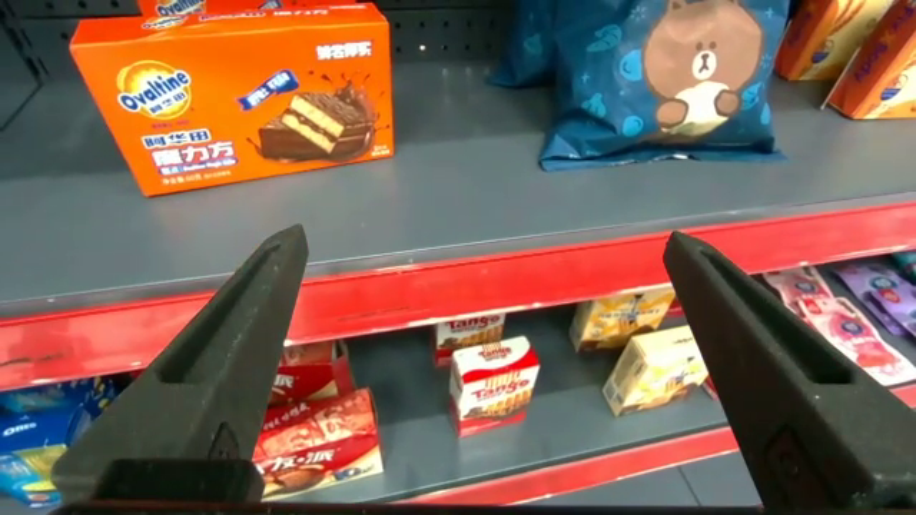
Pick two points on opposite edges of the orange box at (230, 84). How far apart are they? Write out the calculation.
Physical size ≈ 17.9 cm
Opposite edges: (98, 106), (389, 58)
Size in pixels = sqrt((389 - 98)^2 + (106 - 58)^2) = 295 px
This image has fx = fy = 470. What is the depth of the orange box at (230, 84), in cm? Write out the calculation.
Distance from the camera = focal length * physical size / size in pixels = 470 * 17.9 / 295 = 28.5 cm
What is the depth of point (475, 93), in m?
0.468
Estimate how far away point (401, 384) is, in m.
0.688
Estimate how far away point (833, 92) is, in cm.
46.4
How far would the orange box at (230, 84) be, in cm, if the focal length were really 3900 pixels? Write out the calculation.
Distance from the camera = focal length * physical size / size in pixels = 3900 * 17.9 / 295 = 236.6 cm
